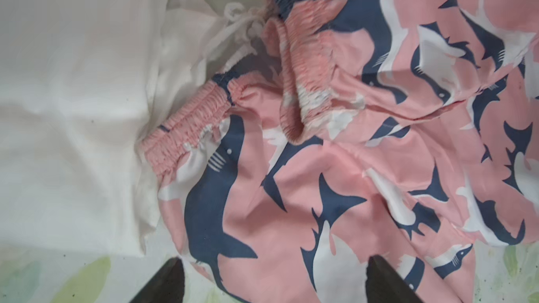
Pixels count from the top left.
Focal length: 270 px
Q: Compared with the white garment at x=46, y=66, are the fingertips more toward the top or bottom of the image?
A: The fingertips are nearer the bottom of the image than the white garment at x=46, y=66.
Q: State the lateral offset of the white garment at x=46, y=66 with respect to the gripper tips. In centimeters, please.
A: Something like 14.3 cm left.
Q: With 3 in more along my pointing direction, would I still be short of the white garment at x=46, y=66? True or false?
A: true
